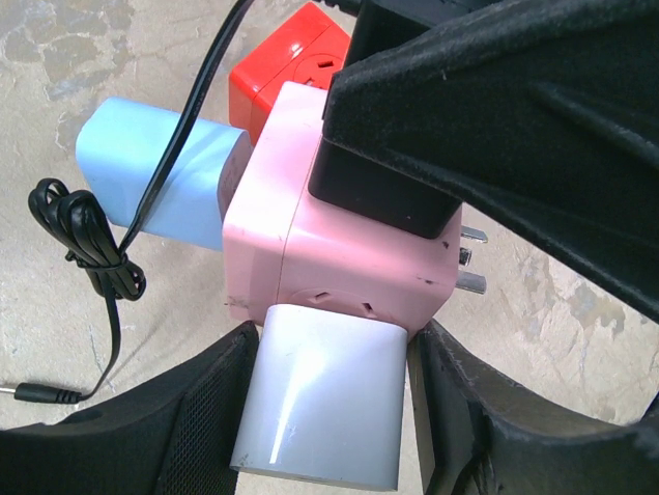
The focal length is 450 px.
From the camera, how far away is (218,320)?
24.2cm

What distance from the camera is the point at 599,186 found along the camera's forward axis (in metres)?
0.071

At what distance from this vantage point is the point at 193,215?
4.90 inches

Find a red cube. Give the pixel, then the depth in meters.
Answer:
(295, 56), 0.209 meters

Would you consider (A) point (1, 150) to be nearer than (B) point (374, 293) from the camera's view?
No

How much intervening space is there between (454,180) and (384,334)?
51 millimetres

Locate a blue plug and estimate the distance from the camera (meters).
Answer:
(126,147), 0.116 meters

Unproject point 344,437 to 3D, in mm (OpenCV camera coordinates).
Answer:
(4, 44, 103)

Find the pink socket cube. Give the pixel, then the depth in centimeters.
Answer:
[333, 264], 10.5 centimeters

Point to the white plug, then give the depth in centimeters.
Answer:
(324, 373), 10.9 centimeters

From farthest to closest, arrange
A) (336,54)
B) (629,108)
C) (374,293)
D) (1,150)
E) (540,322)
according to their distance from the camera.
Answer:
(540,322), (1,150), (336,54), (374,293), (629,108)

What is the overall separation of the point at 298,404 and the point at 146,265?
6.37 inches

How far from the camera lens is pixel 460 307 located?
271 millimetres

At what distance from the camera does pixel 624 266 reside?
7.4 cm

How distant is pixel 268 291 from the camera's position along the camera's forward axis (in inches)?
4.67

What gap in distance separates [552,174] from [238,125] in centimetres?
18.9

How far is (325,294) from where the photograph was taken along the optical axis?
0.115m

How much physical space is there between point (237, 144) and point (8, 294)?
17.3 cm

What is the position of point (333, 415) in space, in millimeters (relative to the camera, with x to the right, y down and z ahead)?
(1, 40, 105)

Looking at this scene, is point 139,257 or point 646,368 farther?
point 646,368

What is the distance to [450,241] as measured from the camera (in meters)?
0.109
